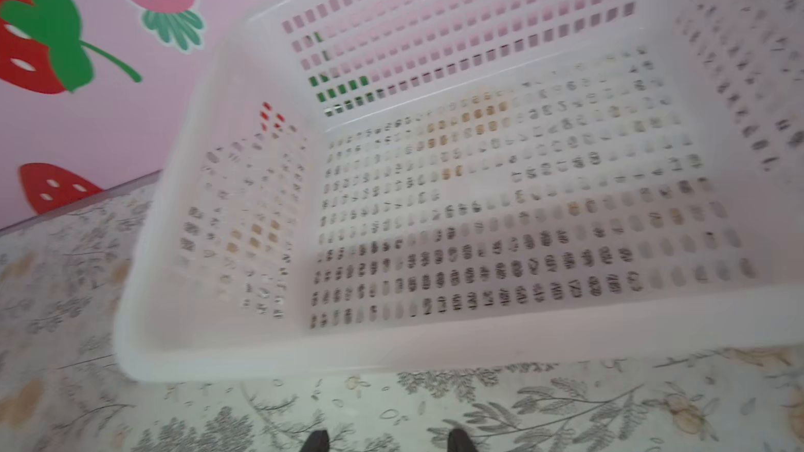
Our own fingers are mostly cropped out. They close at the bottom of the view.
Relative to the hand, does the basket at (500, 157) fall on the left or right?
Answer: right
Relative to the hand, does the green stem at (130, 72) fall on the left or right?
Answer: left
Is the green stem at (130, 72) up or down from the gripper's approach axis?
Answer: up
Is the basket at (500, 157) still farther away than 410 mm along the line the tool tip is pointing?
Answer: No.
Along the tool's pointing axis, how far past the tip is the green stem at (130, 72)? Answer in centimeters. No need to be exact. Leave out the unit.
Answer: 34
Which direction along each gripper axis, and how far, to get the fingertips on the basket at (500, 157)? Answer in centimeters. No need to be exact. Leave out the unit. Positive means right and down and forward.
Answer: [9, -3, 19]
